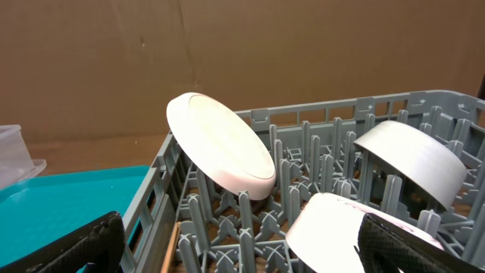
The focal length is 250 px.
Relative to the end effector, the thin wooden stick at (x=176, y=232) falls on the left.
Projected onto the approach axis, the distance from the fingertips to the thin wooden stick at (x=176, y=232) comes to 6.2 in.
